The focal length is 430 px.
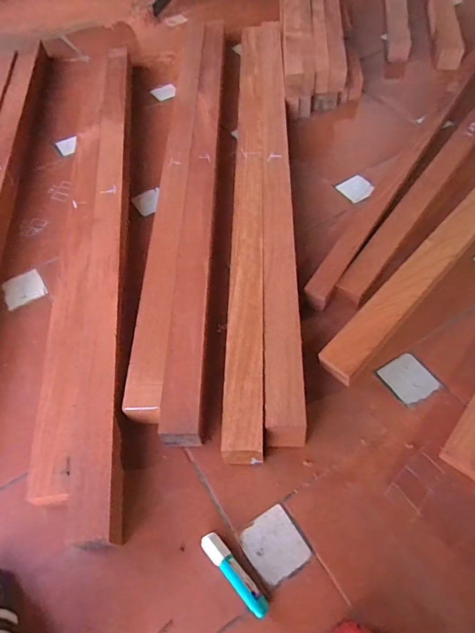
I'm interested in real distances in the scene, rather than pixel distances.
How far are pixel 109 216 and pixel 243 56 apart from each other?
2.117 ft

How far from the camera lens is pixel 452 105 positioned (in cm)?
94.4

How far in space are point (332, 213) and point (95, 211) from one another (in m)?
0.47

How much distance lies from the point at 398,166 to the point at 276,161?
0.829 feet

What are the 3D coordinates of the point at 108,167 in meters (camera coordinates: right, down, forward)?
(-0.273, -0.315, 0.915)

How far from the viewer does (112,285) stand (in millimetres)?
732

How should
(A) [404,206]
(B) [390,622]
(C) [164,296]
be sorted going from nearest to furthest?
(B) [390,622], (C) [164,296], (A) [404,206]

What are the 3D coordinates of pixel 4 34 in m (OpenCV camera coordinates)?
(-0.752, -0.910, 1.399)

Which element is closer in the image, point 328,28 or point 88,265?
point 88,265

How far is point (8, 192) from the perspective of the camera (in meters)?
0.91

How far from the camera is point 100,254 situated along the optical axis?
774mm

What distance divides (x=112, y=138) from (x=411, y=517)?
3.023ft

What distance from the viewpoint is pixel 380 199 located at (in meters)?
0.83

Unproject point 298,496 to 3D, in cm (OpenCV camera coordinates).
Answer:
(8.1, 23.9, 57.5)

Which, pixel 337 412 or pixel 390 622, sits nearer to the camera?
pixel 390 622

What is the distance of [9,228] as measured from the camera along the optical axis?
89.6 cm

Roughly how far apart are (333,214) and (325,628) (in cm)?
68.1

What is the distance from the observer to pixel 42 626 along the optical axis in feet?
1.68

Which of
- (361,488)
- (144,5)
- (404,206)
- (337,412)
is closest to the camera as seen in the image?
(361,488)

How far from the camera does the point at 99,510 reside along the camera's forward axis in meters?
0.53

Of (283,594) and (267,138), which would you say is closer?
(283,594)

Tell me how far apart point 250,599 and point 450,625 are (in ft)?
0.74

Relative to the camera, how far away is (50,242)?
89.0 centimetres
